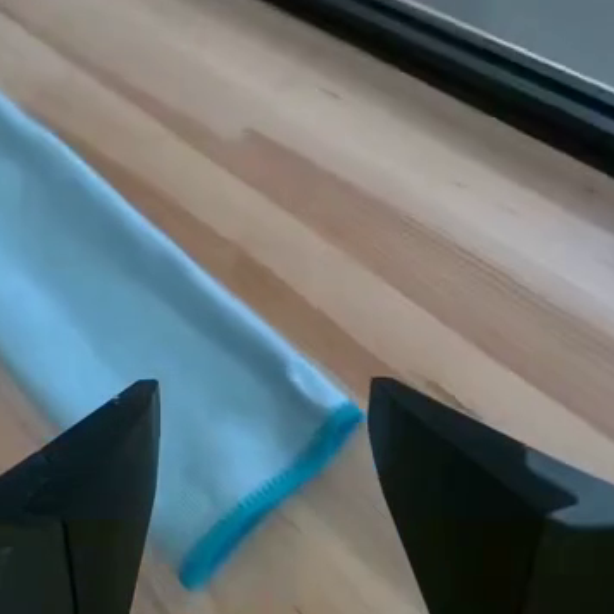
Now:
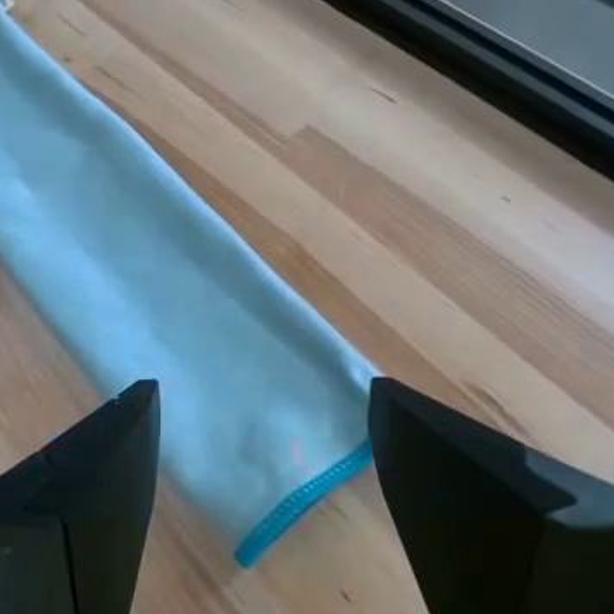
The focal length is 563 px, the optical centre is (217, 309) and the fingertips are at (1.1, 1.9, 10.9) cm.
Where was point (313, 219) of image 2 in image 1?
[257, 224]
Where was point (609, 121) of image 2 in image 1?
[563, 96]
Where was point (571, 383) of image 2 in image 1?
[534, 371]
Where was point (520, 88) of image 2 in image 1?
[466, 72]
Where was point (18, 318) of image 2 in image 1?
out of view
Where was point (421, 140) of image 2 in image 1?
[368, 133]
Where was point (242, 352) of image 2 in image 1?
[186, 368]
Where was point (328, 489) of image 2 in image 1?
[276, 501]
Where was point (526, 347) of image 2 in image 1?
[485, 336]
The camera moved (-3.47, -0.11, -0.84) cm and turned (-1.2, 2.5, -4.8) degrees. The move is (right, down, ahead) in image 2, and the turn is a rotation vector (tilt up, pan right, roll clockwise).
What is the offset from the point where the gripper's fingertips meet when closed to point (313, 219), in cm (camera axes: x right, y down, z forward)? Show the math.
In image 1: (257, 224)
Lens distortion: small
Corrected for the turn = (257, 224) rotated by (1.2, -2.5, 4.8) degrees = (240, 215)
Shift in x = 240 − 313 = -73 px
Pixels from centre = 240 − 217 = 23 px
Depth = (focal length × move right − pixels from centre × move ahead) ÷ shift = (563 × (-3.47) − 23 × (-0.84)) ÷ (-73) = (-1953.61 − (-19.32)) ÷ (-73) = -1934.29 ÷ (-73) = 26.5 cm
Right of the camera = (x − centre x) × depth ÷ focal length = (313 − 217) × 26.5 ÷ 563 = 4.5 cm
Down from the camera = (y − centre y) × depth ÷ focal length = (219 − 309) × 26.5 ÷ 563 = -4.2 cm
From the fingertips = (right, down, depth) − fingertips = (4.5, -4.2, 26.5) − (1.1, 1.9, 10.9) = (3.4, -6.1, 15.6) cm
Is that point where the fingertips would close? no
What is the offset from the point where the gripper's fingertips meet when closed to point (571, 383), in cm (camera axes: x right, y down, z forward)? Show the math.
In image 1: (534, 371)
Lens distortion: small
Corrected for the turn = (534, 371) rotated by (1.2, -2.5, 4.8) degrees = (496, 382)
Shift in x = 496 − 571 = -75 px
Pixels from centre = 496 − 217 = 279 px
Depth = (focal length × move right − pixels from centre × move ahead) ÷ shift = (563 × (-3.47) − 279 × (-0.84)) ÷ (-75) = (-1953.61 − (-234.36)) ÷ (-75) = -1719.25 ÷ (-75) = 22.9 cm
Right of the camera ≈ 14.6 cm
Down from the camera ≈ 3.0 cm
From the fingertips = (right, down, depth) − fingertips = (14.6, 3.0, 22.9) − (1.1, 1.9, 10.9) = (13.5, 1.1, 12.0) cm
Is that point where the fingertips would close? no
